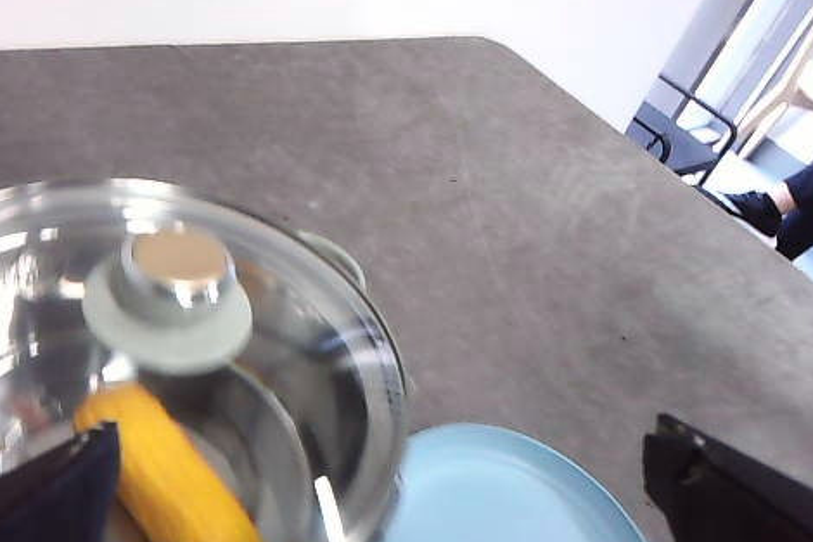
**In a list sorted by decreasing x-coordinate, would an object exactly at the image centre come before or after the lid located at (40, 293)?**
before

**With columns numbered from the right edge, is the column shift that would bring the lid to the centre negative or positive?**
negative

